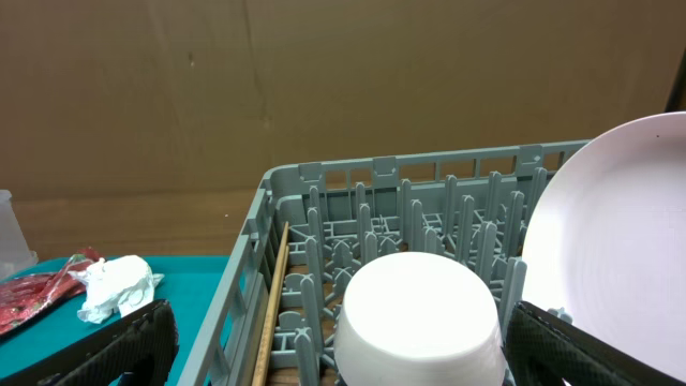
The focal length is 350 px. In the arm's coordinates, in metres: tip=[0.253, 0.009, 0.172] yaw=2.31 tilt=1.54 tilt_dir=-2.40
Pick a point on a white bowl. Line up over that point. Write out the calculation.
White bowl: at (418, 331)
Spot straight below the gripper: below the image
Offset right in the image ≈ 0.038 m
Offset up in the image ≈ 0.075 m
Image right, in the arm's axes = (cos(yaw), sin(yaw)) = (cos(2.31), sin(2.31)) = (-0.674, 0.739)
Image up, in the arm's axes = (-sin(yaw), cos(yaw)) = (-0.739, -0.674)
Move = offset right · image right + offset up · image up = 0.038 · (-0.674, 0.739) + 0.075 · (-0.739, -0.674) = (-0.081, -0.022) m
Target = tip + move = (0.253, 0.009) + (-0.081, -0.022) = (0.172, -0.013) m
Length of the move = √((-0.081)² + (-0.022)²) = 0.084 m
Lined up already (within 0.02 m)? 0.084 ≥ 0.02, so no
